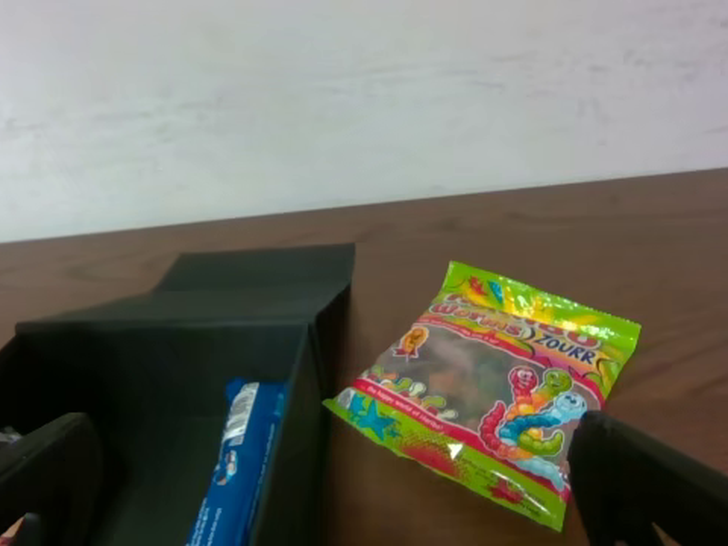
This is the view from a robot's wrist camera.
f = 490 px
Q: Depth-wise, the surface at column 357, row 59 or the surface at column 407, row 317: which comes first?
A: The surface at column 407, row 317
Q: Which would the camera see as farther away: the surface at column 211, row 231 or the surface at column 385, row 342?
A: The surface at column 211, row 231
Q: depth of the surface at column 431, row 138
A: ~57.8 cm
Q: The surface at column 211, row 231 and the surface at column 431, row 138: distance?
A: ~28.5 cm
Q: Find the distance between the surface at column 399, row 232 and the camera.
A: ~53.8 cm
Q: Please tell me the depth of the surface at column 197, row 185 as seen from the camera.
A: ~59.9 cm
